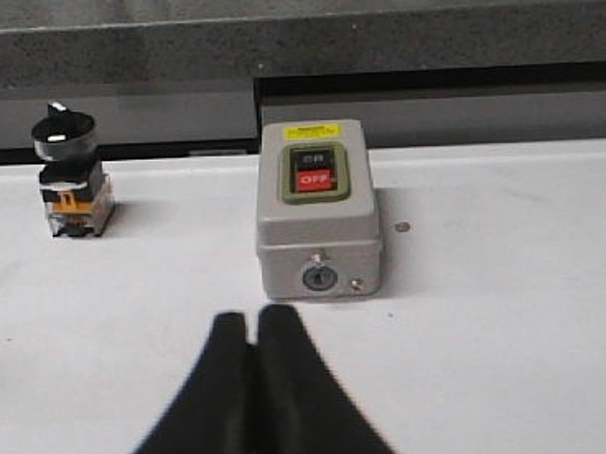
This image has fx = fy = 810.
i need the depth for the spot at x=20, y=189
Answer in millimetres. ~502 millimetres
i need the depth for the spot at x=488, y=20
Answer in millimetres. ~465 millimetres
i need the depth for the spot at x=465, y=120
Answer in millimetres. ~514 millimetres
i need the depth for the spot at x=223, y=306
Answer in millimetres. ~397 millimetres
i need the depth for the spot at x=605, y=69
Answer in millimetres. ~500 millimetres
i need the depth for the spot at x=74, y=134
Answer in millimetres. ~422 millimetres
